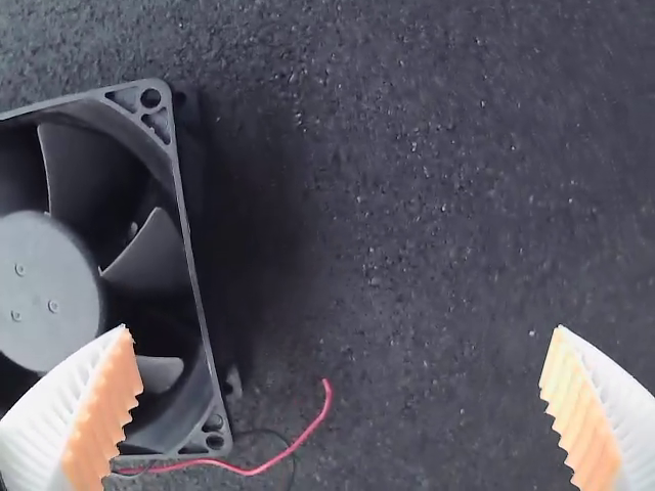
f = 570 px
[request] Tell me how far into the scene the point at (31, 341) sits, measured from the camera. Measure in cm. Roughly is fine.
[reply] Approximately 12cm.
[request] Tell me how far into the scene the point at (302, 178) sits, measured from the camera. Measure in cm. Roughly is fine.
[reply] Approximately 15cm.
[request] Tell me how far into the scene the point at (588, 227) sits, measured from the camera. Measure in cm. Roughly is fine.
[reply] Approximately 16cm.
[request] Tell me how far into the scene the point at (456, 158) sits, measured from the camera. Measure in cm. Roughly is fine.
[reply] Approximately 15cm.
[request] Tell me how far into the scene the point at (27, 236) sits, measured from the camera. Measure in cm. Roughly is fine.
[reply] Approximately 12cm.
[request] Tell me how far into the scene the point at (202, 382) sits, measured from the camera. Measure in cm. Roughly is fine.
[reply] Approximately 13cm.
